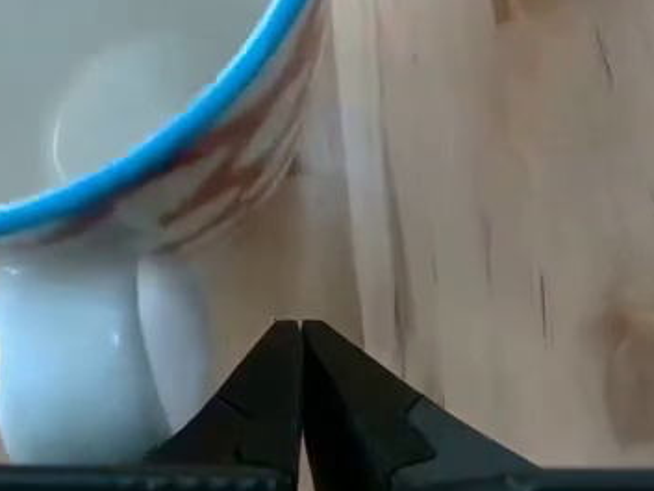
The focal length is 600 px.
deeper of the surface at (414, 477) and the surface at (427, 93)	the surface at (427, 93)
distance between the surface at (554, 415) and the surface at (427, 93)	8.9 centimeters
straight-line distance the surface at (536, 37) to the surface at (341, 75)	5.3 centimeters
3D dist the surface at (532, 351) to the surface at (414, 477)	10.8 centimeters
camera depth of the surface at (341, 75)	16.7 centimeters
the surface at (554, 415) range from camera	15.5 centimeters
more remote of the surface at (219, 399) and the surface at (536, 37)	the surface at (536, 37)
